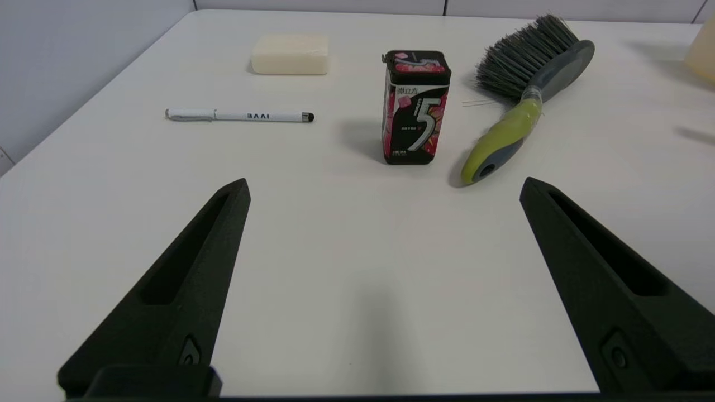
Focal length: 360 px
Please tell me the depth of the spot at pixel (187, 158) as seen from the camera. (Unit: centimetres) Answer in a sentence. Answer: Seen from the camera, the spot at pixel (187, 158) lies at a depth of 29.7 centimetres.
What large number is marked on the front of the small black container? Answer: A large, pale number 5 is printed on its front.
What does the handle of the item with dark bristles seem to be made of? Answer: Plastic and rubber
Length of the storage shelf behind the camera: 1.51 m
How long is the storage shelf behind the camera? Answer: The storage shelf behind the camera is 1.51 m long.
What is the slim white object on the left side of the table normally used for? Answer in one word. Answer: Writing
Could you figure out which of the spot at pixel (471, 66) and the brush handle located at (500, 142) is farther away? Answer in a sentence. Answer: Looking at the spot at pixel (471, 66) and the brush handle located at (500, 142), the one further back is the spot at pixel (471, 66).
